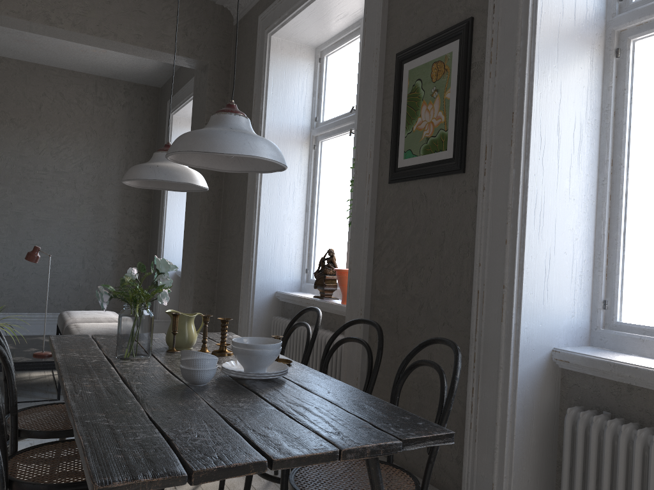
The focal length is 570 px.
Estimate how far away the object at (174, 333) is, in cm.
245.5
